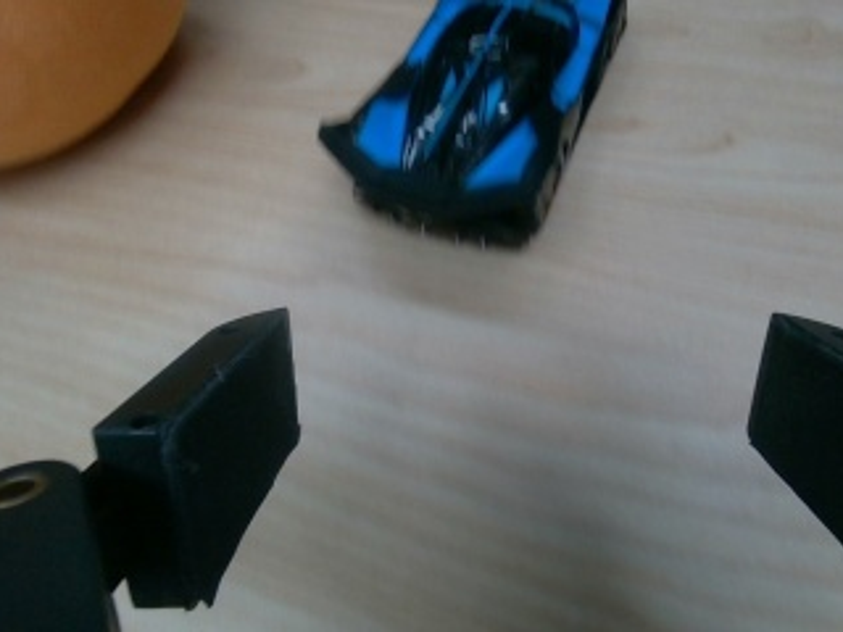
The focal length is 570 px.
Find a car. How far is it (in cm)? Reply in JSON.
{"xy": [451, 146], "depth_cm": 16.8}
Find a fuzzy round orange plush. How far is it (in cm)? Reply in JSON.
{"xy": [25, 67], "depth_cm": 16.6}
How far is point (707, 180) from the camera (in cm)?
19.3
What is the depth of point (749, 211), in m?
0.18
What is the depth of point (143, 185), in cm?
20.3
